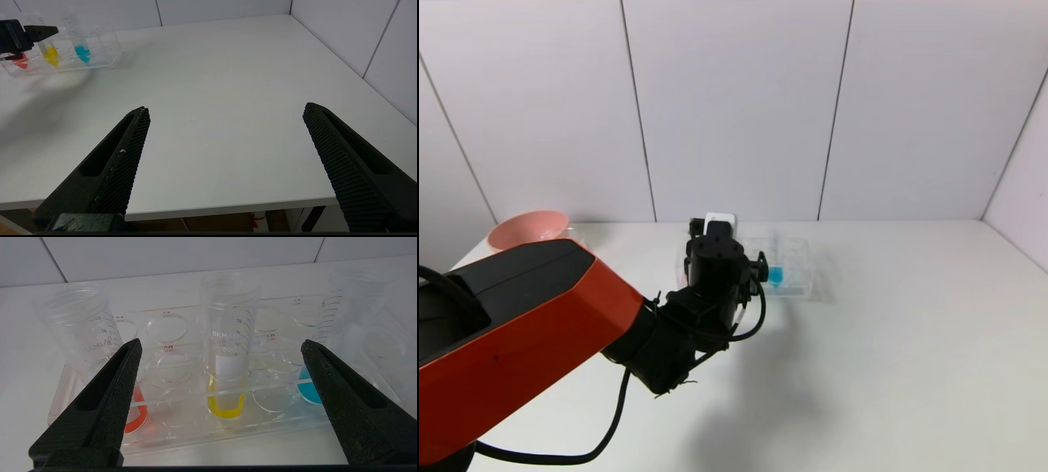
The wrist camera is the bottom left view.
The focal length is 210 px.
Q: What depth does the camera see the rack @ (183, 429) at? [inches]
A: That's 7.2 inches.
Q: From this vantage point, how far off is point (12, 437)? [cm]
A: That's 18.0 centimeters.
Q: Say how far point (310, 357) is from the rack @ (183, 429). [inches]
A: Roughly 4.8 inches.
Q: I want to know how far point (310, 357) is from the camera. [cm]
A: Maybe 11.3 centimeters.
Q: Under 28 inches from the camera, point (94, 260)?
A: yep
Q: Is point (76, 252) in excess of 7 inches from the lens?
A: yep
